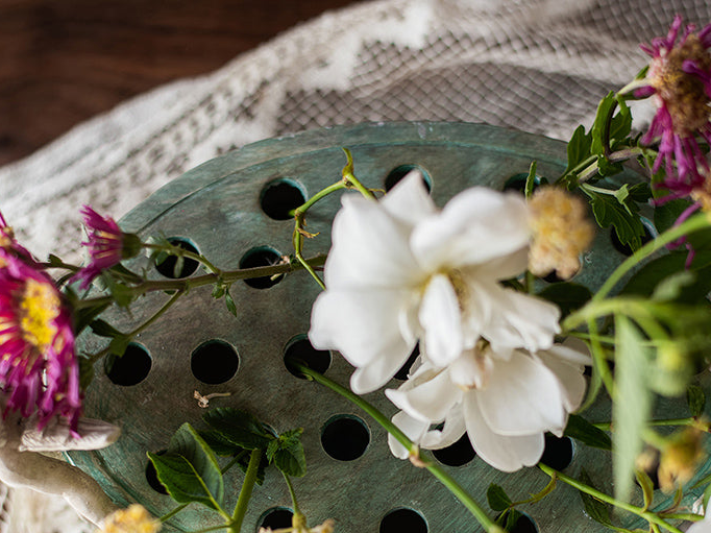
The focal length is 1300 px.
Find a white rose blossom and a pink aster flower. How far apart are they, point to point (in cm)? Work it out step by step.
White rose blossom: at (427, 281), depth ≈ 33.2 cm
Pink aster flower: at (24, 336), depth ≈ 36.2 cm
Difference in the image plane ≈ 11.0 cm
Depth difference = 36.2 - 33.2 = 3.0 cm
Total distance = √(difference in the image plane² + depth difference²) = √(11.0² + 3.0²) = 11.4 cm
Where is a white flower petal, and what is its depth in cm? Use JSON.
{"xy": [472, 229], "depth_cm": 30.8}
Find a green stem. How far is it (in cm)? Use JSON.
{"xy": [442, 478], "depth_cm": 35.4}
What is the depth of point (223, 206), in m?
0.471
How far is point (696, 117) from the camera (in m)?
0.369
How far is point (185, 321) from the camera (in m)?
0.461
